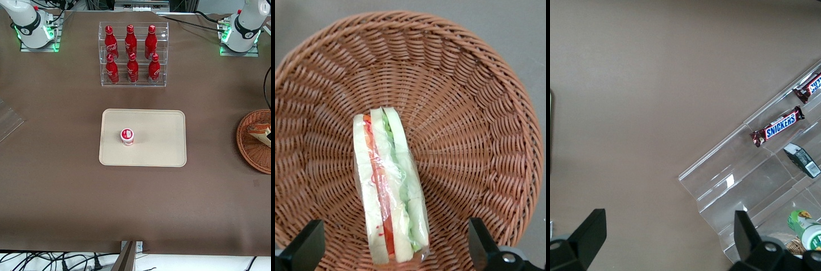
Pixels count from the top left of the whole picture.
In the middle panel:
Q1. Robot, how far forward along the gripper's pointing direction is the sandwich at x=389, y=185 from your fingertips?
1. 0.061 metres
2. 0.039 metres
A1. 2.

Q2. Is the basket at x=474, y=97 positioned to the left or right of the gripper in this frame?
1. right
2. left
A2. 1.

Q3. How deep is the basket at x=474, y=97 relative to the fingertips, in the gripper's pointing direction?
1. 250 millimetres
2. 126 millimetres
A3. 2.

